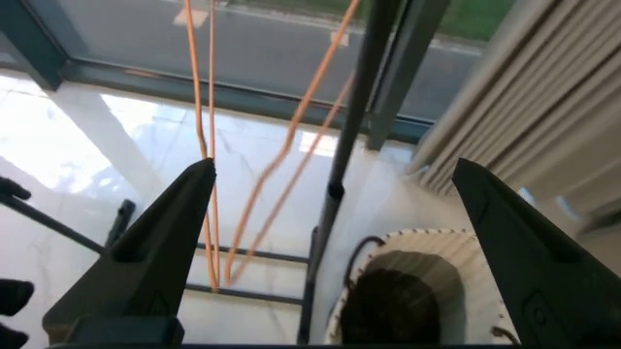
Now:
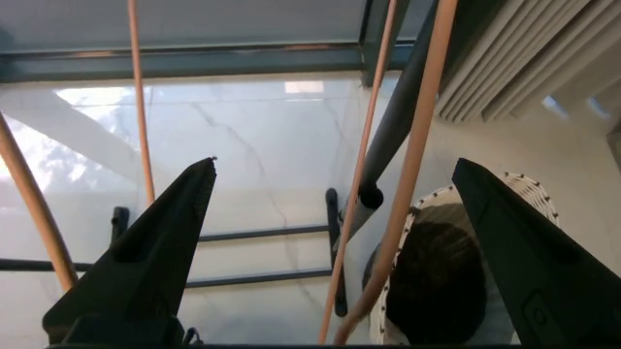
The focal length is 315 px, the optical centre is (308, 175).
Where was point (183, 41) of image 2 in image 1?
[223, 79]
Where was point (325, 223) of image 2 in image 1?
[306, 256]
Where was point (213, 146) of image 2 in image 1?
[225, 169]
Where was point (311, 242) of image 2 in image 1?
[289, 271]
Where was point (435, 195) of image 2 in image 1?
[400, 233]
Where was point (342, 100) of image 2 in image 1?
hidden
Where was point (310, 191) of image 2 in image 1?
[298, 225]
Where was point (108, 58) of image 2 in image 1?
[155, 79]
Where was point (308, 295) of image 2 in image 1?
[275, 319]
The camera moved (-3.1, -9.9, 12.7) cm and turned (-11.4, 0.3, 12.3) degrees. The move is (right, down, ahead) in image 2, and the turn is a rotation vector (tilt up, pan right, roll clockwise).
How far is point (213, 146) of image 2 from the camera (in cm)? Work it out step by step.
Same point in image 1: (225, 169)
Lens distortion: small
With the camera's turn undone = (225, 169) rotated by (11.4, -0.3, -12.3) degrees = (216, 124)
Parallax in y = 124 - 146 = -22 px
Pixels from centre = 124 - 175 = -51 px
Depth = (focal length × move down - pixels from centre × move ahead) / parallax = (315 × (-9.9) - (-51) × 12.7) / (-22) = (-3118.5 - (-647.7)) / (-22) = -2470.8 / (-22) = 112.3 cm
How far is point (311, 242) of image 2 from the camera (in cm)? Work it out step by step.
Same point in image 1: (289, 271)
Lens distortion: small
With the camera's turn undone = (289, 271) rotated by (11.4, -0.3, -12.3) degrees = (302, 208)
Parallax in y = 208 - 242 = -34 px
Pixels from centre = 208 - 175 = 33 px
Depth = (focal length × move down - pixels from centre × move ahead) / parallax = (315 × (-9.9) - 33 × 12.7) / (-34) = (-3118.5 - 419.1) / (-34) = -3537.6 / (-34) = 104.0 cm
